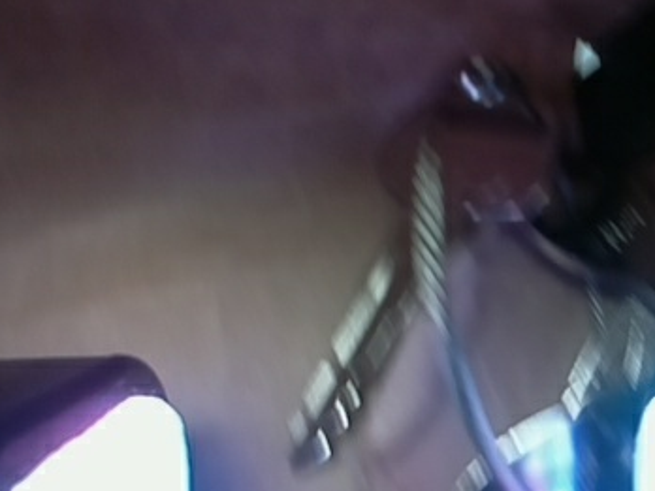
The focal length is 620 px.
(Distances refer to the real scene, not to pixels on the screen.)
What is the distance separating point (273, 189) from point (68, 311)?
0.103ft

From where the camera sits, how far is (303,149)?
92mm

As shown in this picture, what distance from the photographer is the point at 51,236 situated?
0.085 m

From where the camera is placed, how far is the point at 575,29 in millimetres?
88

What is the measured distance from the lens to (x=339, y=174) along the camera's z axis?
9.3 centimetres

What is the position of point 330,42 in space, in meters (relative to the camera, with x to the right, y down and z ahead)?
(0.000, -0.029, 0.086)

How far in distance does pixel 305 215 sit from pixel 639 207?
1.94 inches

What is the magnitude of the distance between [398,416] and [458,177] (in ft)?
0.113

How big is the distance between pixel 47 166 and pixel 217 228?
0.078 feet

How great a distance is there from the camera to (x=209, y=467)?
0.076 m

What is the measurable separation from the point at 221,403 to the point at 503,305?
0.129 feet

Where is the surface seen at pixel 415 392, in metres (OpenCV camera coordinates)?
(0.011, 0.019, 0.081)

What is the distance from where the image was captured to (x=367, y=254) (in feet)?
0.291

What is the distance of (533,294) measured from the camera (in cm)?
8.6

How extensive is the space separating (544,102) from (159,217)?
0.059m

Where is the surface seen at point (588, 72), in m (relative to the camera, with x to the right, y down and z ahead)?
(0.039, -0.026, 0.089)

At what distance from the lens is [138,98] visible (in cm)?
8.5

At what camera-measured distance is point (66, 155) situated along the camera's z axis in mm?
85
